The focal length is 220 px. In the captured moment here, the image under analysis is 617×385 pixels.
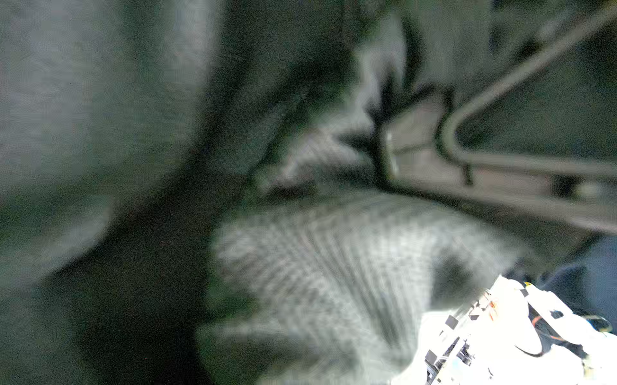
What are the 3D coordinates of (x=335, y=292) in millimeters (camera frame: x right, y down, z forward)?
(8, 25, 54)

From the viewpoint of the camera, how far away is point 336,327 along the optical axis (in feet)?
0.174

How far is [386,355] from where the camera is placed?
0.055 m

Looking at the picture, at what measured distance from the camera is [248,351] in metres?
0.051

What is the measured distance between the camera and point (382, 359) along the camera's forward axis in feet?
0.179

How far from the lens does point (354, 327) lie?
54 millimetres

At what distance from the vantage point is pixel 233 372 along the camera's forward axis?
51 mm

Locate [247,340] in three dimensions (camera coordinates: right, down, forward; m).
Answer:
(-0.013, 0.034, 0.052)

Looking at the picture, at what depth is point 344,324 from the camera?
0.175ft

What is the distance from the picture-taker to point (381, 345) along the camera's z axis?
5.5 centimetres

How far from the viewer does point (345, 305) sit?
0.178 feet

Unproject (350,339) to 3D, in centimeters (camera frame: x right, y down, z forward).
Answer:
(1.2, 3.5, 5.3)
